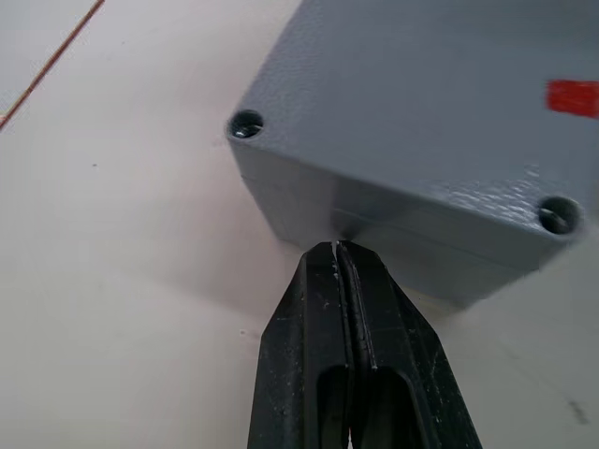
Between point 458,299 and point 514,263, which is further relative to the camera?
point 458,299

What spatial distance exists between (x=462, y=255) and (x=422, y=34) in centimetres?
5.1

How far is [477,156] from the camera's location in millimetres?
69

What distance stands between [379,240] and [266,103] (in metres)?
0.040

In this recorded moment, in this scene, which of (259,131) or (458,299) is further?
(458,299)

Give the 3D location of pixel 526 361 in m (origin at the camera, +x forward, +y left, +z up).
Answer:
(0.100, -0.062, -0.038)

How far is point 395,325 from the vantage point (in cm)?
6.3

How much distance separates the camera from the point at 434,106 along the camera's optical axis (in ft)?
0.248

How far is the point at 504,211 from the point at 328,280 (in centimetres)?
3.5

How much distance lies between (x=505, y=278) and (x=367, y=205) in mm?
33

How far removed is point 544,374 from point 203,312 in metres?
0.099

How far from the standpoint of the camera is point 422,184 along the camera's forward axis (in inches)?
2.67

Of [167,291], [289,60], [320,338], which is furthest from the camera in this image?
[167,291]

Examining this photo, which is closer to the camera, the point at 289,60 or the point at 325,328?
the point at 325,328

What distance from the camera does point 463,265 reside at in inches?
3.20

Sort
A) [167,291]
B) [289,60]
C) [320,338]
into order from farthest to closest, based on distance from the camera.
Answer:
1. [167,291]
2. [289,60]
3. [320,338]

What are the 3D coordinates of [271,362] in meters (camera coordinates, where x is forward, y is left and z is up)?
(0.060, 0.005, -0.023)

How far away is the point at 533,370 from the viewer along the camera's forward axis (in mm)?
99

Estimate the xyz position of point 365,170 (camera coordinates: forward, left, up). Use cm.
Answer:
(7.1, -1.2, 1.0)

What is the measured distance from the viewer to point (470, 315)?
10.6cm

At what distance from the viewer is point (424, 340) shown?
62 millimetres

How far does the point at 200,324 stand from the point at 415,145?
3.27 inches

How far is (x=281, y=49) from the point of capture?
87 millimetres
